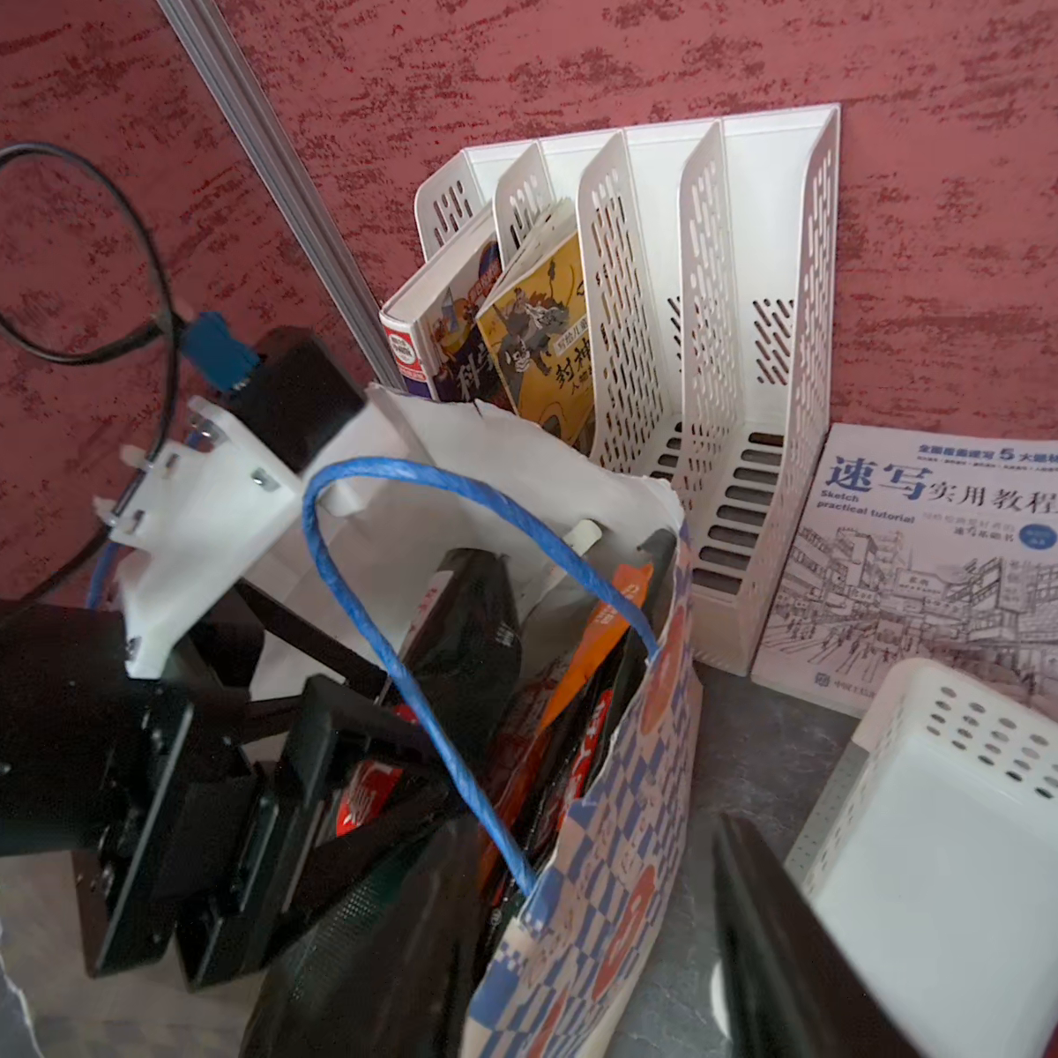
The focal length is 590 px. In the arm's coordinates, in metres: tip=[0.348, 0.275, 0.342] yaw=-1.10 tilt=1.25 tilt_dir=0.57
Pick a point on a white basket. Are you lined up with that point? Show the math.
White basket: at (706, 204)
Spot straight below the gripper: (758, 1056)
Offset right in the image ≈ 0.061 m (measured in the arm's xy plane; from this camera angle, the point appears left of the landing spot)
Offset up in the image ≈ 0.417 m
Image right, in the arm's axes = (cos(yaw), sin(yaw)) = (cos(-1.10), sin(-1.10)) = (0.454, -0.891)
Image up, in the arm's axes = (-sin(yaw), cos(yaw)) = (0.891, 0.454)
Move = offset right × image right + offset up × image up = 0.061 × (0.454, -0.891) + 0.417 × (0.891, 0.454) = (0.399, 0.135) m
Target = tip + move = (0.348, 0.275) + (0.399, 0.135) = (0.747, 0.410) m
Distance to move = √(0.399² + 0.135²) = 0.421 m
Lined up (within 0.02 m)? 0.421 ≥ 0.02, so no
